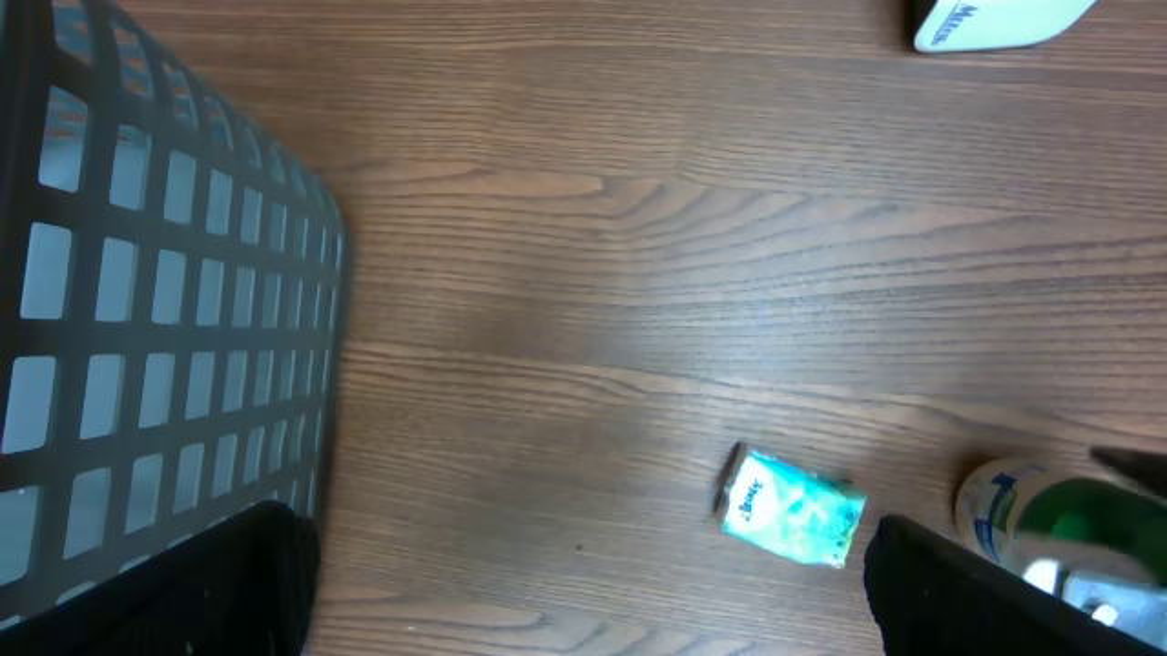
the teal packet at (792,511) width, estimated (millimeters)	50
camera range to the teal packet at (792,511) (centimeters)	34
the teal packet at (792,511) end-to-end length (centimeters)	8
